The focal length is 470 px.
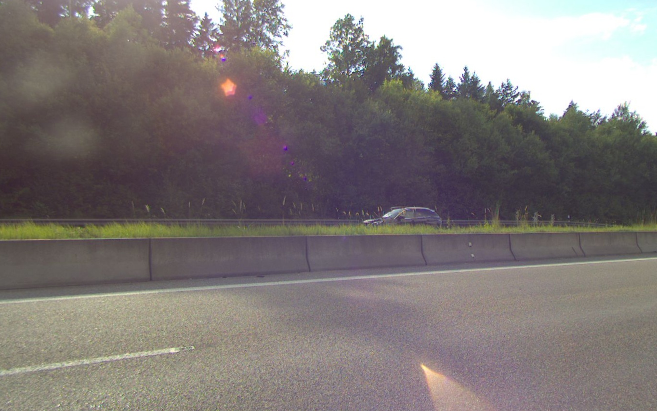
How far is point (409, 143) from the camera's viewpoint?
38719 millimetres

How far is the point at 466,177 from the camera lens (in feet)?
145

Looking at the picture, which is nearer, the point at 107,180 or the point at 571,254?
the point at 571,254

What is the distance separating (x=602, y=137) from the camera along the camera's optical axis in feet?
186

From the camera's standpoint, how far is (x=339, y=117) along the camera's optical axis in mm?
37474

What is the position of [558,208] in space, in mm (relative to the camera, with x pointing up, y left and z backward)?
(-339, -25215, -52006)

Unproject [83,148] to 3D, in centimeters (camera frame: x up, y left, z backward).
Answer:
(310, 1393, -2683)

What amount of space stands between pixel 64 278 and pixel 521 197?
45312 mm

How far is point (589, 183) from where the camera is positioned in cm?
5259

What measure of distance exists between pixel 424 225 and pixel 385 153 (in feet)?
80.5

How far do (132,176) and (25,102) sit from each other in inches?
342

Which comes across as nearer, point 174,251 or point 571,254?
point 174,251

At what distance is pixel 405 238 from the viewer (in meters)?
12.7

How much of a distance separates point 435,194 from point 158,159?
23.9 meters

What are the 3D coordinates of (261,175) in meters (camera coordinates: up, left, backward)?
(2.05, 4.82, -34.09)

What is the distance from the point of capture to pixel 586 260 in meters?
13.5

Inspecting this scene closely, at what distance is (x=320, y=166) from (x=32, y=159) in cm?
1936

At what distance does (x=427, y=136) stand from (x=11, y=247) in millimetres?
40145

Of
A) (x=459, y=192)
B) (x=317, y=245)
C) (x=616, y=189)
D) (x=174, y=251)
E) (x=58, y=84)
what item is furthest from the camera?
(x=616, y=189)

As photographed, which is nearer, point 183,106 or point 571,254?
point 571,254

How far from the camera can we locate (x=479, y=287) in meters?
8.83

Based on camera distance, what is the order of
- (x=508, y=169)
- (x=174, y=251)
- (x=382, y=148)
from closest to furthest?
(x=174, y=251), (x=382, y=148), (x=508, y=169)

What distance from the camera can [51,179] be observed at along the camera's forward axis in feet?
90.1
